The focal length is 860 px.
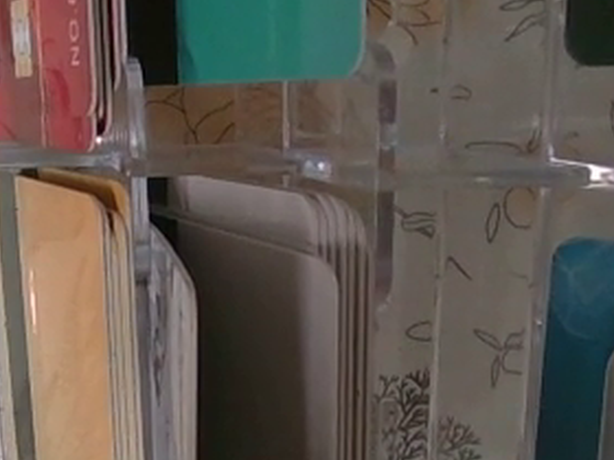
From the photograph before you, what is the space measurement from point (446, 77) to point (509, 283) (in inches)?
1.62

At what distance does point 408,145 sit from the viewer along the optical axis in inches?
6.42

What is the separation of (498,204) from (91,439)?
9.4 centimetres

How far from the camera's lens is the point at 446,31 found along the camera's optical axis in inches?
6.32

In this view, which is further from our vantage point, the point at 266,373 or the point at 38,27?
the point at 38,27

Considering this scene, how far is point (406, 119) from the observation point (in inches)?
6.39

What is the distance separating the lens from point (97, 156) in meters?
0.097

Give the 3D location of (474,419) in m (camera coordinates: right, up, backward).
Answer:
(0.033, -0.038, -0.175)

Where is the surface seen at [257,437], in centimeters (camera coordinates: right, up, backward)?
(-0.5, -2.0, -8.3)

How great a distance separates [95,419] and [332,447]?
38mm

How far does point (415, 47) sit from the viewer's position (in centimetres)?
16.0

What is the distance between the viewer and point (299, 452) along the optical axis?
80 mm

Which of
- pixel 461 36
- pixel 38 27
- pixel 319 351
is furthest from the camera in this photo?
pixel 461 36

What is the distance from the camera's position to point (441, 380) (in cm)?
17.2

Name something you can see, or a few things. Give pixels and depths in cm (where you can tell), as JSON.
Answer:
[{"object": "thin whitish credit card", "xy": [169, 408]}, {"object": "tan-orange card", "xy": [69, 386], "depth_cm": 10.7}]

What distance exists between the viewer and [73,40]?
9.8cm

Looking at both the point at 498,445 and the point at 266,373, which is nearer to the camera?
the point at 266,373

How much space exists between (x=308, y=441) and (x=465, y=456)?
0.347 feet
